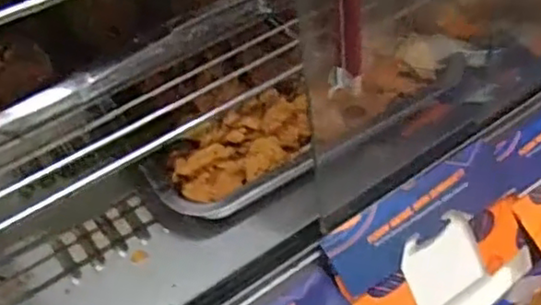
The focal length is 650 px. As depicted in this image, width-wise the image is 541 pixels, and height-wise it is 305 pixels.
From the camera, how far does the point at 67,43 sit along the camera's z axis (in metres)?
0.500

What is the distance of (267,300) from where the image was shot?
1.630 ft

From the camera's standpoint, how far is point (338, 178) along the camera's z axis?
54.8 cm

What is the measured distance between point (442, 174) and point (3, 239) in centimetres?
36.4

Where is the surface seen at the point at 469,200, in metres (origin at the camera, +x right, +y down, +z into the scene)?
(0.168, 0.041, 0.535)

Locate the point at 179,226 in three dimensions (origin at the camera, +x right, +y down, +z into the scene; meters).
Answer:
(-0.074, 0.061, 0.542)

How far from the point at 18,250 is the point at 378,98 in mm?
326

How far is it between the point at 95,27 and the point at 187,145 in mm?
123

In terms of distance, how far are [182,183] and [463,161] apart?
231mm

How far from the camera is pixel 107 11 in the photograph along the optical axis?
510mm

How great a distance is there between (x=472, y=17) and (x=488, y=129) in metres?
0.183

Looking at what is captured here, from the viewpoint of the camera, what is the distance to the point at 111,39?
0.520m

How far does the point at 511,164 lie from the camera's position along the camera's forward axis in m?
0.562

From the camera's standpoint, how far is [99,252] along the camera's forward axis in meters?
0.538

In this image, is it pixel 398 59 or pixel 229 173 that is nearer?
pixel 229 173

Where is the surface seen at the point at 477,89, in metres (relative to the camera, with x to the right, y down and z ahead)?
(0.205, -0.062, 0.625)

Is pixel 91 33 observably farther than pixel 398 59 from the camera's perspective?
No

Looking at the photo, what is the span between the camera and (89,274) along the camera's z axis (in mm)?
526

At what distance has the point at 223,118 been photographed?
1.814ft

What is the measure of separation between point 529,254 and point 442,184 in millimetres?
115
